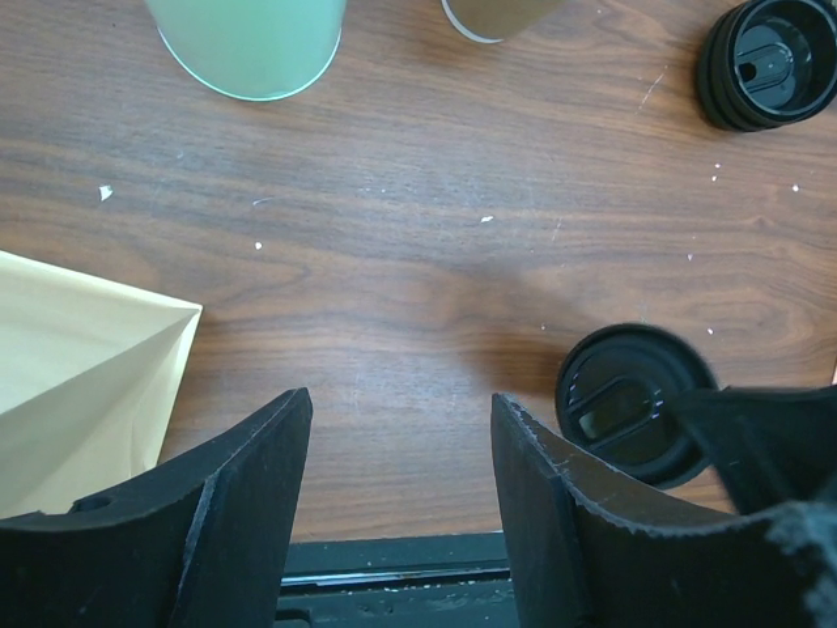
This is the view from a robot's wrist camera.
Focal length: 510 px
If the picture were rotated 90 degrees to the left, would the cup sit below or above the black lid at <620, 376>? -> Below.
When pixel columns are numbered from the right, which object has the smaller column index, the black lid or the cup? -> The black lid.
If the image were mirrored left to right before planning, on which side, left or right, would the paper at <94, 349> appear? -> Right.
